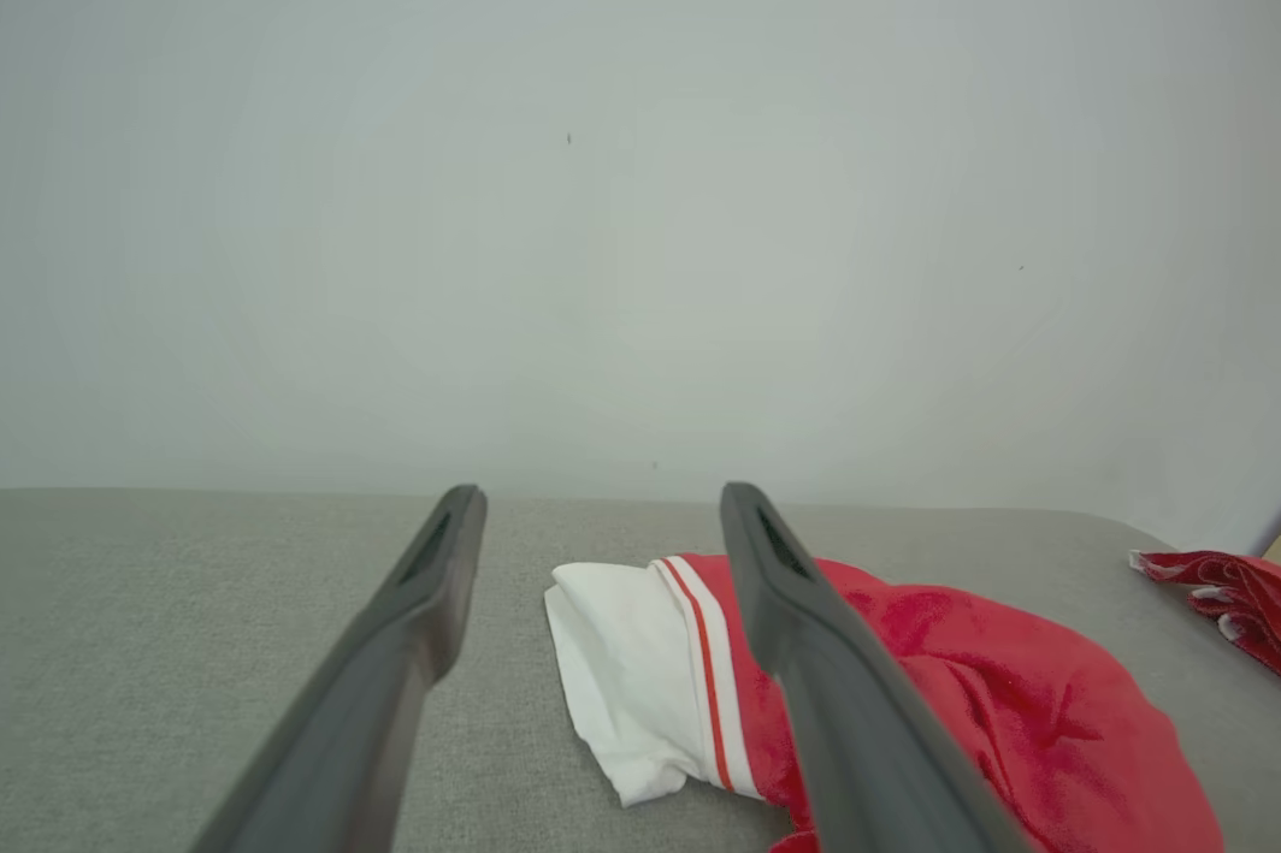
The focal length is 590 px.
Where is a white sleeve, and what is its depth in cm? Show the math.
Pixel: (617, 617)
Edge pixels: (565, 692), (690, 664)
Apparent size = √((690 - 565)² + (692 - 664)²) = 128 px
Actual size ≈ 5.6 cm
Distance = focal length × actual size / apparent size = 590 × 5.6 / 128 = 25.8 cm
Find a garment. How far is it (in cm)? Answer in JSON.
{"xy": [676, 704], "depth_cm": 23.4}
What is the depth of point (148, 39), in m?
0.44
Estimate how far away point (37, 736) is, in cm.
20.8
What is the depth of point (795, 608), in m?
0.08
